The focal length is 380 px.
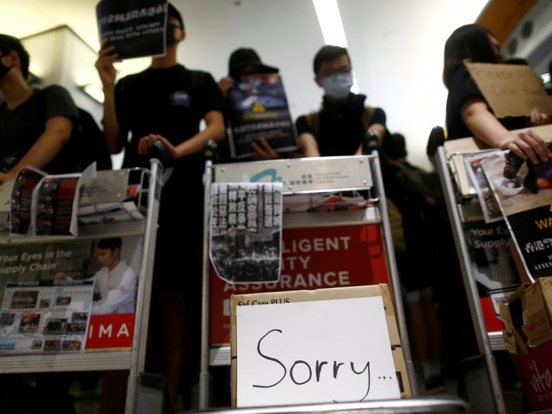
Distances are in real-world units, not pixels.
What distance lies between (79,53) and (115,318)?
8.95ft

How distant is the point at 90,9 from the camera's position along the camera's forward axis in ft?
9.72

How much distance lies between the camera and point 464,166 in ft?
4.70

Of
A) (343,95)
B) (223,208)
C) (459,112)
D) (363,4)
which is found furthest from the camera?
(363,4)

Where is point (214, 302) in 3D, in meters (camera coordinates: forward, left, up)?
(1.40, 0.23, -0.36)

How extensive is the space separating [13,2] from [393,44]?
2.88 metres

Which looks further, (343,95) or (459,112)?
(343,95)

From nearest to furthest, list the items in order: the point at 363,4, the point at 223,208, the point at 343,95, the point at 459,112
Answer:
the point at 223,208 → the point at 459,112 → the point at 343,95 → the point at 363,4

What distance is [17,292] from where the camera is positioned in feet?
4.66

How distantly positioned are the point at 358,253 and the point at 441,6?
1.73 metres

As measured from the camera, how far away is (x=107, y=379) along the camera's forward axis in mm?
1464

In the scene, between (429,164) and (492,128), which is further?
(429,164)

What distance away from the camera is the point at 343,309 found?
908mm

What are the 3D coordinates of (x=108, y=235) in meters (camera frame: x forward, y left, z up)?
(1.47, 0.66, -0.11)

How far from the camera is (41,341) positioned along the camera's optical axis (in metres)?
1.32

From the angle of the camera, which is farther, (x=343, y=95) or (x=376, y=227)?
(x=343, y=95)

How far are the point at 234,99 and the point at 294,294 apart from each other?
1.48 m

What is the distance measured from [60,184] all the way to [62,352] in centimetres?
61

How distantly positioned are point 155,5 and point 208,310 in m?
1.53

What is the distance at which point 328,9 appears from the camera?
2808mm

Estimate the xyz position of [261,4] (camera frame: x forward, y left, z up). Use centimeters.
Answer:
(290, 12, 156)

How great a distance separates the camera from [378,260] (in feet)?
4.72

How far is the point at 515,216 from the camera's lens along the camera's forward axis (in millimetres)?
1292
